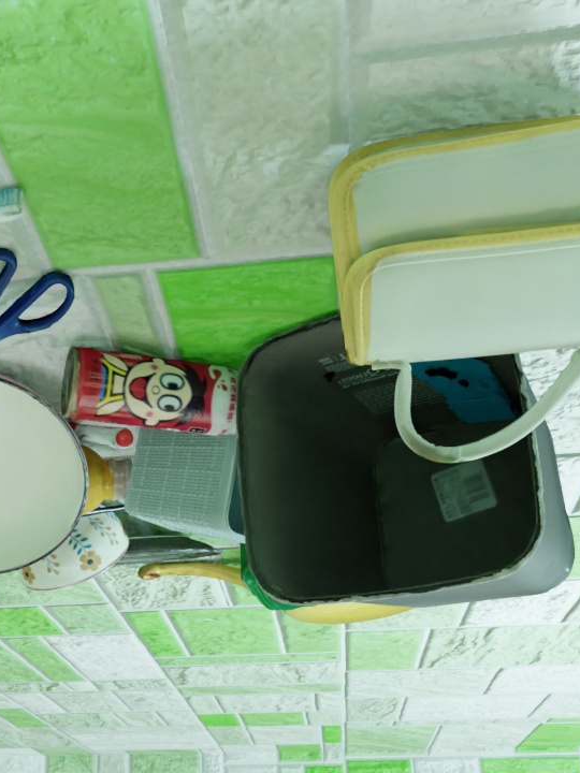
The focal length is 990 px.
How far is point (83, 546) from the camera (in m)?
0.936
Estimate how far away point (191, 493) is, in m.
0.769
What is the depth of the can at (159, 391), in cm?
73.2
